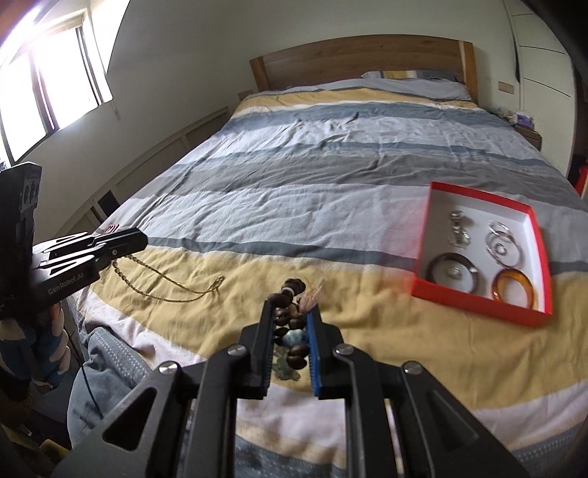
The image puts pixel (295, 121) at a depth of 92.3 centimetres.
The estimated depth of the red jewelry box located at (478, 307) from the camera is 18.2 centimetres.
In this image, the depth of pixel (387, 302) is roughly 23.9 centimetres.
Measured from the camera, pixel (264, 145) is 75.2 centimetres away.
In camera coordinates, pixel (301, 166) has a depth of 54.3 centimetres.
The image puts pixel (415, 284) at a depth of 22.2 centimetres.
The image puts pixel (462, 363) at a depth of 15.6 centimetres.
